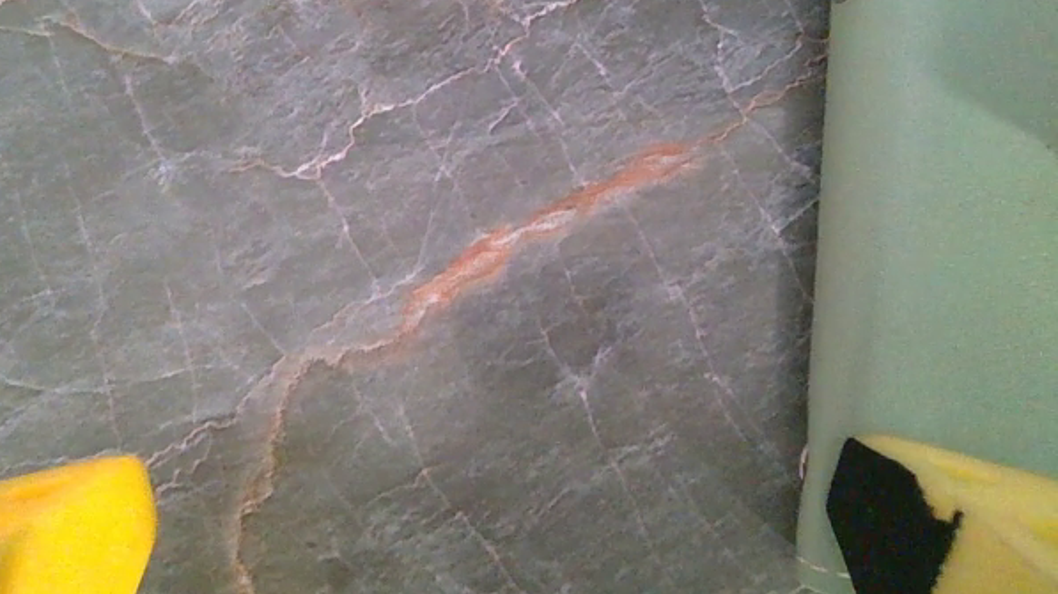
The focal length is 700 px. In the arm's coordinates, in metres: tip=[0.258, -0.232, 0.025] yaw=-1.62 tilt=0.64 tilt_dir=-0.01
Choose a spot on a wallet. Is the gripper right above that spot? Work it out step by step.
Wallet: at (934, 197)
Where the gripper would land: (495, 456)
Gap right in the picture ≈ 0.064 m
Gap up in the picture ≈ 0.037 m
Picture right, in the arm's axes = (cos(yaw), sin(yaw)) = (cos(-1.62), sin(-1.62)) = (-0.049, -0.999)
Picture up, in the arm's axes = (-sin(yaw), cos(yaw)) = (0.999, -0.049)
Move = gap right * picture right + gap up * picture up = 0.064 * (-0.049, -0.999) + 0.037 * (0.999, -0.049) = (0.034, -0.066) m
New position = tip + move = (0.258, -0.232) + (0.034, -0.066) = (0.292, -0.298) m
Length of the move = sqrt(0.034^2 + (-0.066)^2) = 0.074 m
Lined up (within 0.02 m)? 0.074 >= 0.02, so no
